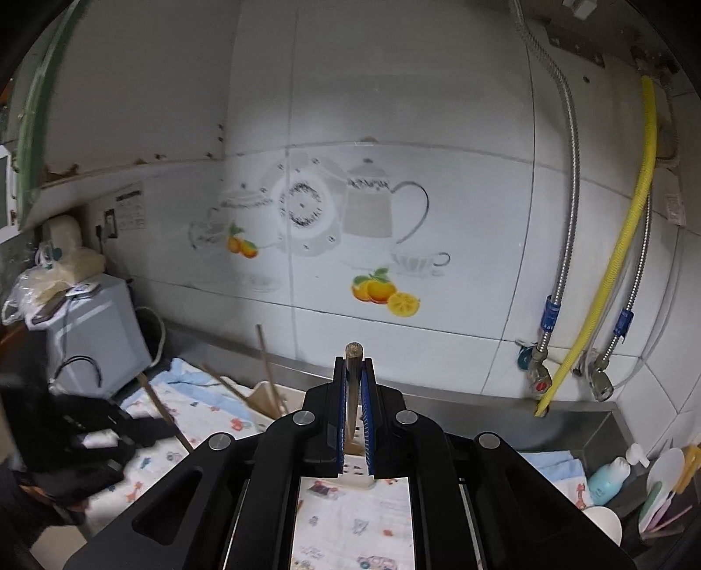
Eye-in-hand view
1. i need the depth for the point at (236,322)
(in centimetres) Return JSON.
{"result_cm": 49.2}
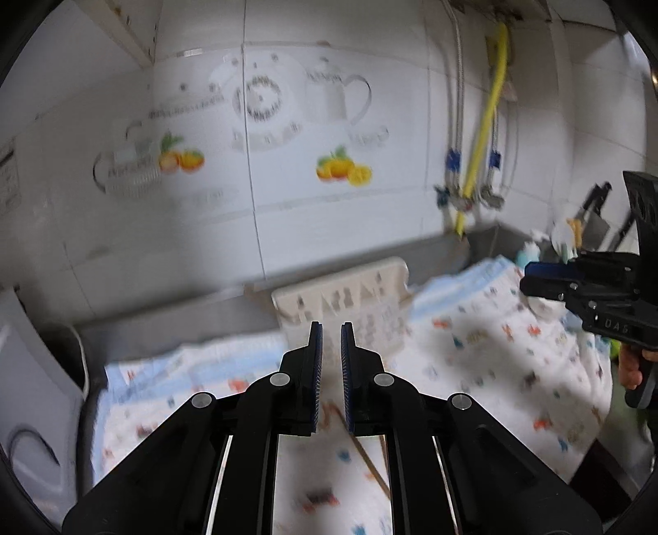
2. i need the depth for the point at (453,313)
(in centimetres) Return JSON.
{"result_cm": 47.1}
